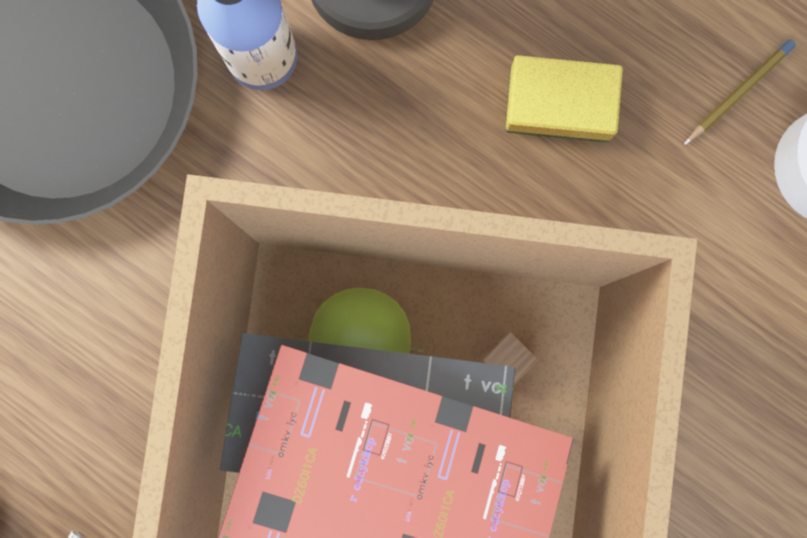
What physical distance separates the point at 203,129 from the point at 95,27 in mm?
122

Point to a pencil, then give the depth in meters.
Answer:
[742,89], 0.811 meters

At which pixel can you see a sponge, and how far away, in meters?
(563, 98), 0.785 meters

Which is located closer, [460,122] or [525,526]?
[525,526]

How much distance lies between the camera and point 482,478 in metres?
0.64

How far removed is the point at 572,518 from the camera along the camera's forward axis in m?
0.78

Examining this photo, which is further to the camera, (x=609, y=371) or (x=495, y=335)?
(x=495, y=335)

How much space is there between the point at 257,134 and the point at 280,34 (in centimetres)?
10.9

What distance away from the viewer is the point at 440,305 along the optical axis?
0.80 metres

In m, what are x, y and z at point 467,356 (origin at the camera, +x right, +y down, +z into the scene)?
(0.051, 0.069, 0.795)

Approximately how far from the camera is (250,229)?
2.325 feet

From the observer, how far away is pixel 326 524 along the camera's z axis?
618 millimetres

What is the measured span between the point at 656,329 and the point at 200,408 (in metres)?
0.29

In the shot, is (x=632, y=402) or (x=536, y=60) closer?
(x=632, y=402)

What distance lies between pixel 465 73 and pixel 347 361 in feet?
0.91

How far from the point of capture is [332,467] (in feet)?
2.05

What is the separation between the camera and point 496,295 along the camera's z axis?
80.0cm

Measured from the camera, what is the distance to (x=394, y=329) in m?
0.73

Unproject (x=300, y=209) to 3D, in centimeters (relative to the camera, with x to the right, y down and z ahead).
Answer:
(-6.0, -3.5, 58.7)
